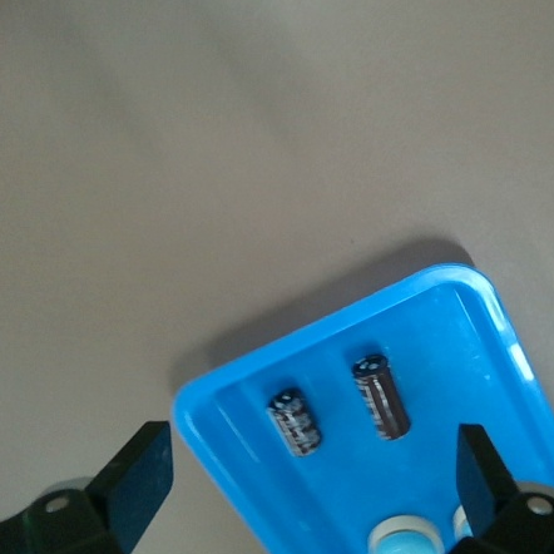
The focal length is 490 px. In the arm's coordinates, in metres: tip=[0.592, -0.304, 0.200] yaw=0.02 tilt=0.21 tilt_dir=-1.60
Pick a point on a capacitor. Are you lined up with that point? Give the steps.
Capacitor: at (372, 376)
Where the gripper would land: (333, 267)
Gap right in the image ≈ 0.028 m
Gap up in the image ≈ -0.076 m
Image right, in the arm's axes = (cos(yaw), sin(yaw)) = (cos(0.02), sin(0.02)) = (1.000, 0.020)
Image up, in the arm's axes = (-sin(yaw), cos(yaw)) = (-0.020, 1.000)
Move = gap right × image right + gap up × image up = 0.028 × (1.000, 0.020) + (-0.076) × (-0.020, 1.000) = (0.030, -0.075) m
Target = tip + move = (0.592, -0.304) + (0.030, -0.075) = (0.622, -0.379) m
Distance to move = √(0.030² + (-0.075)²) = 0.081 m
Lined up (within 0.02 m)? 0.081 ≥ 0.02, so no
